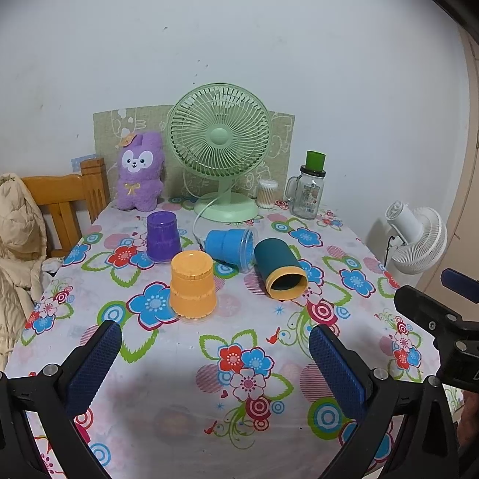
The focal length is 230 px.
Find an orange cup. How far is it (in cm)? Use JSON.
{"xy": [193, 300], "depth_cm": 28.4}
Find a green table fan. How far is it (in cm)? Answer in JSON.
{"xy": [220, 128], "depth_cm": 38.7}
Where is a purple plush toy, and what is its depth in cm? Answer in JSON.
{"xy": [140, 185], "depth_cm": 55.5}
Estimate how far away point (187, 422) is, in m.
0.192
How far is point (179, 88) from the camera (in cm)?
49.7
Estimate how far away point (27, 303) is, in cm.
39.8
